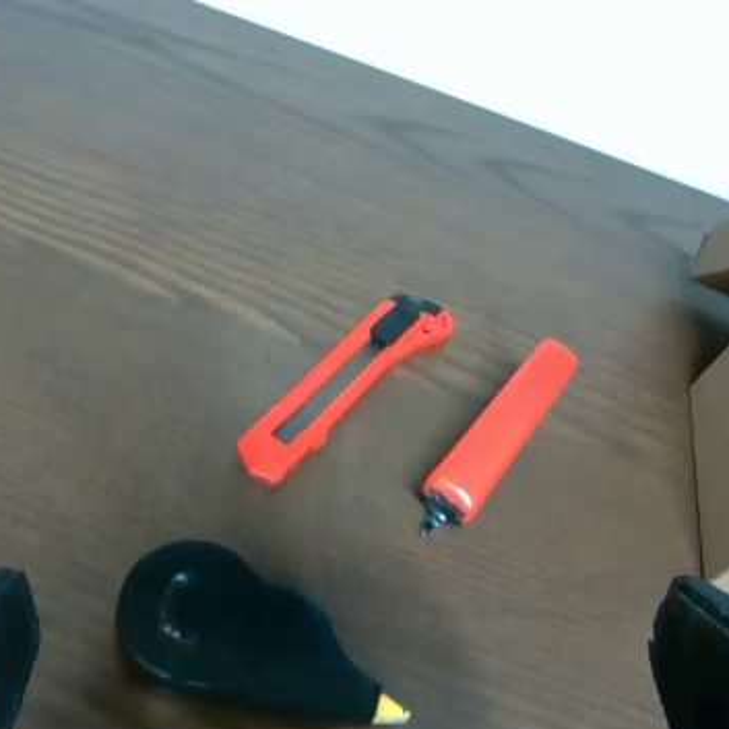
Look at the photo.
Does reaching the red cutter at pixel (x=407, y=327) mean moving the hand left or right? Right
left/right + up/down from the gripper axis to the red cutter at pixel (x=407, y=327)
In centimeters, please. Right: 3.2 centimeters, down: 5.1 centimeters
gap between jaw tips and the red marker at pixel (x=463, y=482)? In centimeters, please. 16.5 centimeters
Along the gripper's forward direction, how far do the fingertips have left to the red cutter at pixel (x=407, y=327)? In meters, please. 0.232 meters
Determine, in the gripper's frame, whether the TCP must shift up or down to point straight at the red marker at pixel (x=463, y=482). Down
